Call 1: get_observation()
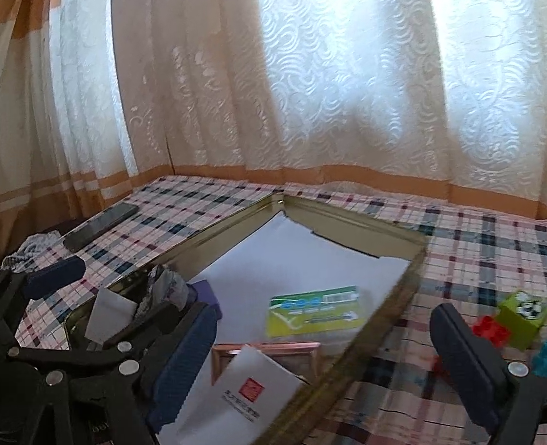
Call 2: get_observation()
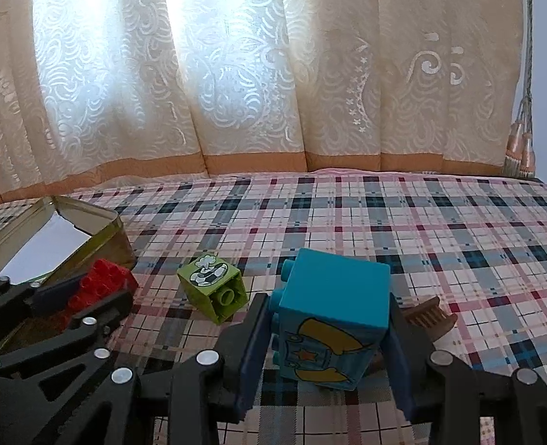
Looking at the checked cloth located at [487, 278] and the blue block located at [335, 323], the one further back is the checked cloth.
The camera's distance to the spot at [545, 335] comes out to 13.6 centimetres.
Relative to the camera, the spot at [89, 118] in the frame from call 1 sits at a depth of 69.3 centimetres.
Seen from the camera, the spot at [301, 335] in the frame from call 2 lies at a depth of 10.5 centimetres.
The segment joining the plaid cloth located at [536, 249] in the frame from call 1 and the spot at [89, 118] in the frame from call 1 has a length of 101.3 centimetres.
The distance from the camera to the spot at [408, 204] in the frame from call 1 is 40.3 centimetres.
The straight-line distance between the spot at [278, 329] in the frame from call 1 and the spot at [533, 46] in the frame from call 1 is 42.0 centimetres.
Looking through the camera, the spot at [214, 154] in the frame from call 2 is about 41.6 centimetres away.
